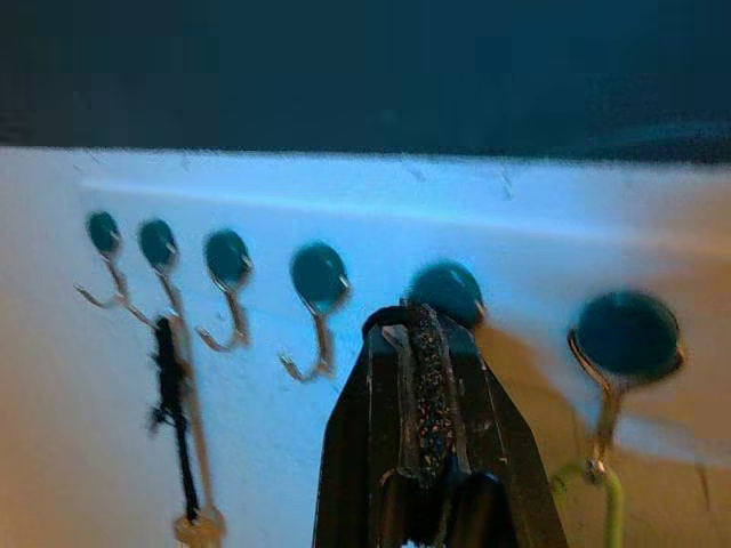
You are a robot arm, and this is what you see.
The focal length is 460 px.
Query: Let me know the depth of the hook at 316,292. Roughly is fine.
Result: Around 15 centimeters.
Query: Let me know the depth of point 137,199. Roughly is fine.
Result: Around 19 centimeters.
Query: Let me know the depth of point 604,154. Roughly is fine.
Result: Around 10 centimeters.
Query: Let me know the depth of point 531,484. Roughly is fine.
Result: Around 7 centimeters.
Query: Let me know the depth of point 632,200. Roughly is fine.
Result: Around 9 centimeters.
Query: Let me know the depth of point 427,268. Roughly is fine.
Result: Around 12 centimeters.
